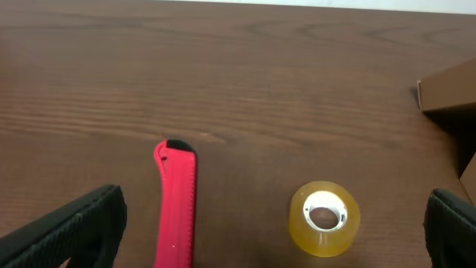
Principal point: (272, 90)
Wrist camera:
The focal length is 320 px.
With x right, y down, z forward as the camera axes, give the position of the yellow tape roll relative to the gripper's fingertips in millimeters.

[39, 76, 139]

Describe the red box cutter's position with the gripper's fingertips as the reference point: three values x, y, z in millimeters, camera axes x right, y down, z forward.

[-87, 24, 193]

